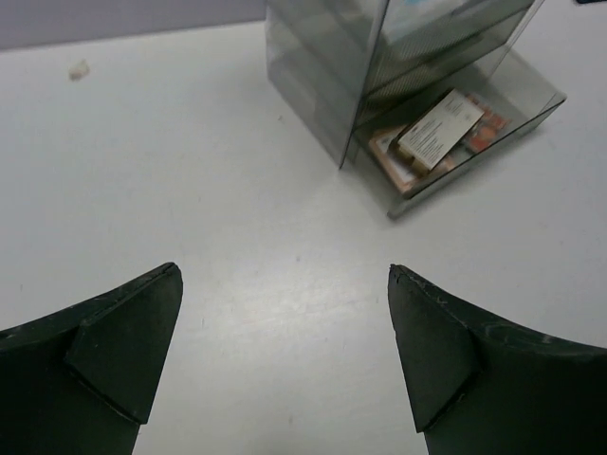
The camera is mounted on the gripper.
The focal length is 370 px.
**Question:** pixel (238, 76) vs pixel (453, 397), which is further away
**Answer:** Pixel (238, 76), I'd say.

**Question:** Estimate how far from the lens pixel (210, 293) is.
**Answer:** The camera is 37.0 cm from pixel (210, 293).

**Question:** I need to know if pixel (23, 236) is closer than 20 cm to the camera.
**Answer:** no

